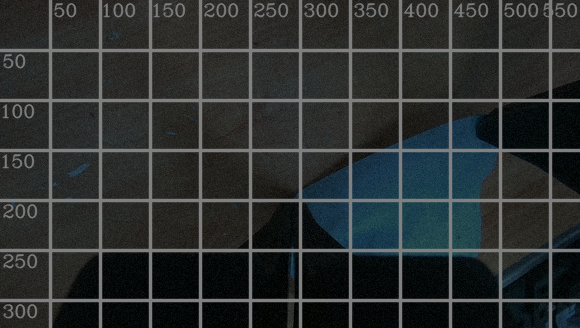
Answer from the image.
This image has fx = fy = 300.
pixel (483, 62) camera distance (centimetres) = 16.7
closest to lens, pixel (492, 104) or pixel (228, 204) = pixel (228, 204)
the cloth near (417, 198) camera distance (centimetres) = 17.4
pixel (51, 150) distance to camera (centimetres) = 11.2
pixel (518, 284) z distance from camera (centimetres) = 26.2
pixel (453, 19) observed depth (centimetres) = 15.1
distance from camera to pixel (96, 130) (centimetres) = 11.5
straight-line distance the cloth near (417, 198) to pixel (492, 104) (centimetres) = 7.5
